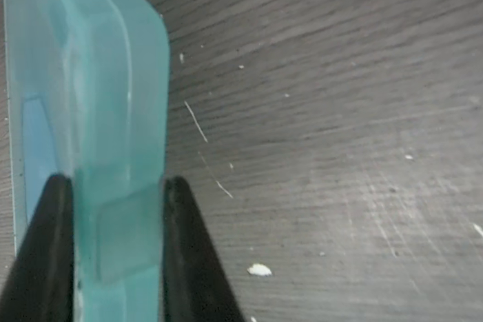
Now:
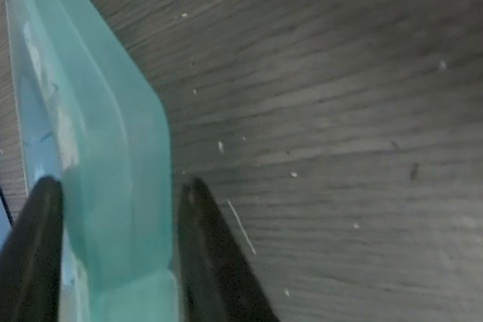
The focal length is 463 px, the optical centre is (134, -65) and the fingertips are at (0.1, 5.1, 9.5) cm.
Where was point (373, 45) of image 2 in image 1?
out of view
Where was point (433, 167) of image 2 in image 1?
[341, 38]
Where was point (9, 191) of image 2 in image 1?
out of view
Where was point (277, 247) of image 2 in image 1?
[225, 129]
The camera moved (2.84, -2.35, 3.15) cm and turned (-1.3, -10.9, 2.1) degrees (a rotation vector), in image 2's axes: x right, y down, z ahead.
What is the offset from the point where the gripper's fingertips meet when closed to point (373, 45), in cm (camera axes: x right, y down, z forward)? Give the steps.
In image 1: out of view, so can't triangulate
Depth by eye ~ 10.8 cm
Right of the camera ~ 5.6 cm
Down from the camera ~ 2.4 cm
From the fingertips = (right, down, depth) - fingertips = (5.6, 2.4, 10.8) - (0.1, 5.1, 9.5) = (5.5, -2.7, 1.3) cm
If I closed now, would that point be between the fingertips? no
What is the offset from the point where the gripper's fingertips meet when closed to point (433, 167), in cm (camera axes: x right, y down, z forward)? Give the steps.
In image 1: (341, 38)
Lens distortion: small
Without the rotation = (341, 38) rotated by (1.3, 10.9, -2.1) degrees = (461, 28)
Parallax in y = 28 - 167 = -139 px
Pixels from centre = 28 - (-65) = 93 px
Depth = (focal length * move down - pixels from centre * move ahead) / parallax = (463 * (-2.35) - 93 * 3.15) / (-139) = (-1088.05 - 292.95) / (-139) = -1381 / (-139) = 9.9 cm
Right of the camera ~ 6.4 cm
Down from the camera ~ 4.7 cm
From the fingertips = (right, down, depth) - fingertips = (6.4, 4.7, 9.9) - (0.1, 5.1, 9.5) = (6.3, -0.4, 0.4) cm
If I closed now, would that point be between the fingertips? no
